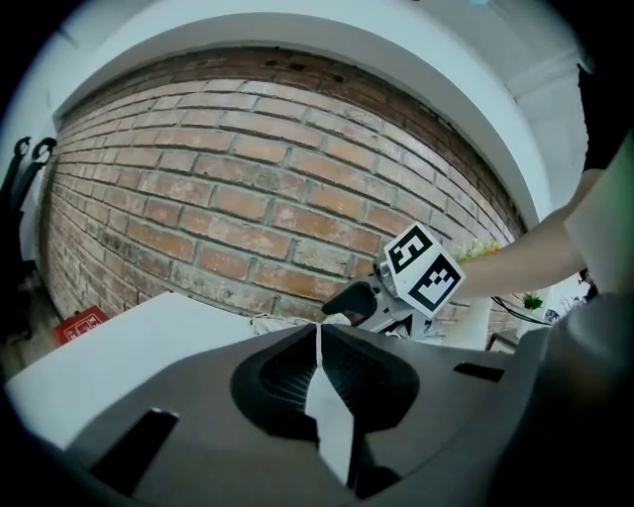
What distance separates point 274,203 from the camera? A rough figure will do. Don't use digits.
Two hundred sixty-four millimetres.
the depth at point 293,204? A rough figure will do. Don't use digits.
Two hundred sixty-nine millimetres.
Q: distance between point 293,204 and point 275,212? A rough figure will do. Don't use digits.
Thirty-six millimetres.
Depth estimate for point 321,186, please. A rough figure will do. Don't use digits.
Two hundred seventy-four millimetres.
Tell me how far into the scene point 328,204 sits, measured from the camera. A rough figure will do. Don't use digits.
Two hundred seventy-nine millimetres.
